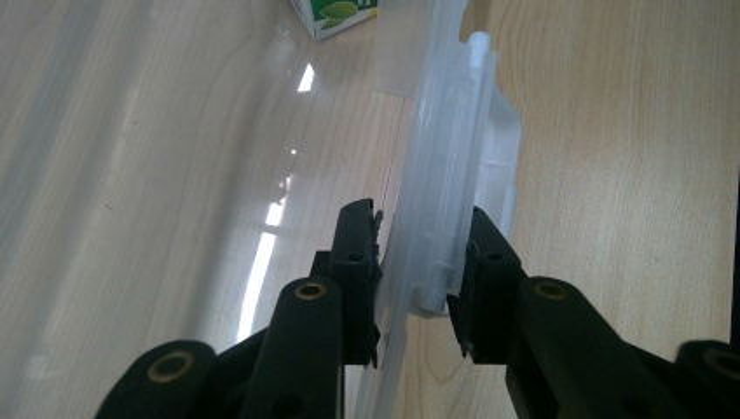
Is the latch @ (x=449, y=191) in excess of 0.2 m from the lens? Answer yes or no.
no
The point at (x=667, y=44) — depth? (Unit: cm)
roughly 19.3 cm
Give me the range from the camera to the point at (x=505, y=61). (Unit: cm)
roughly 19.0 cm
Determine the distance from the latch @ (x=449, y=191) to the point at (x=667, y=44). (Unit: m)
roughly 0.197 m
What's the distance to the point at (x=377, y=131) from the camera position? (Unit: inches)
roughly 7.2 in
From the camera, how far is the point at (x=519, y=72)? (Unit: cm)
roughly 18.9 cm
